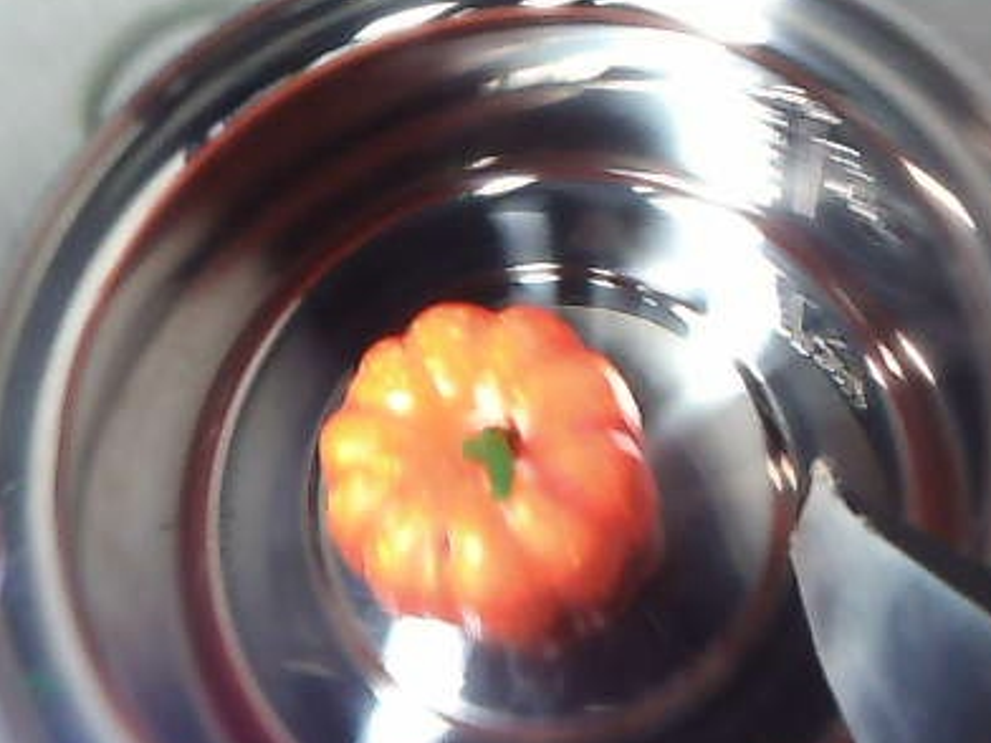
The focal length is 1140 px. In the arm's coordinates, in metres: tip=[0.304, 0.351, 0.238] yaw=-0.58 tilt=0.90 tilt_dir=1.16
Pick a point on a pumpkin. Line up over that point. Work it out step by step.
Pumpkin: at (489, 473)
Spot straight below the gripper: (538, 736)
Gap right in the picture ~ -0.002 m
Gap up in the picture ~ 0.042 m
Picture right, in the arm's axes = (cos(yaw), sin(yaw)) = (cos(-0.58), sin(-0.58)) = (0.836, -0.548)
Picture up, in the arm's axes = (-sin(yaw), cos(yaw)) = (0.548, 0.836)
Move = gap right * picture right + gap up * picture up = -0.002 * (0.836, -0.548) + 0.042 * (0.548, 0.836) = (0.021, 0.036) m
New position = tip + move = (0.304, 0.351) + (0.021, 0.036) = (0.325, 0.387) m
Distance to move = sqrt(0.021**2 + 0.036**2) = 0.042 m
Lined up before moving (within 0.02 m)? 0.042 >= 0.02, so no
